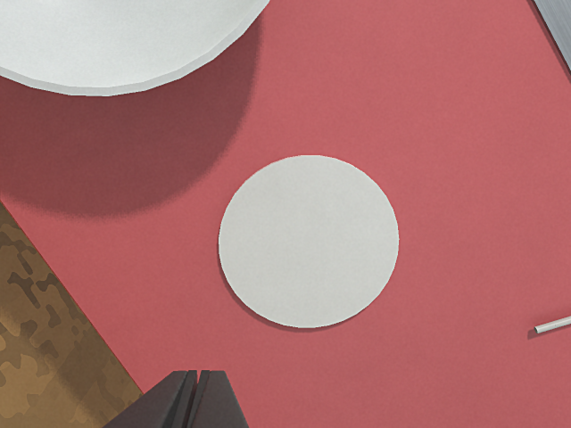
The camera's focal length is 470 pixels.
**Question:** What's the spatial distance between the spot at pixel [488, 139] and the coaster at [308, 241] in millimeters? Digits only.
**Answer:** 100

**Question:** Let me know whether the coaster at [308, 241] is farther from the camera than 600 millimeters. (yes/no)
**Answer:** No

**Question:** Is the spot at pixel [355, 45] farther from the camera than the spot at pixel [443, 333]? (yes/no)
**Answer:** No

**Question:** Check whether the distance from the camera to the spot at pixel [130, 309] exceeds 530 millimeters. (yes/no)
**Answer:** No

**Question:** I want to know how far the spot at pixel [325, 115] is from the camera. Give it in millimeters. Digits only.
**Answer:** 220

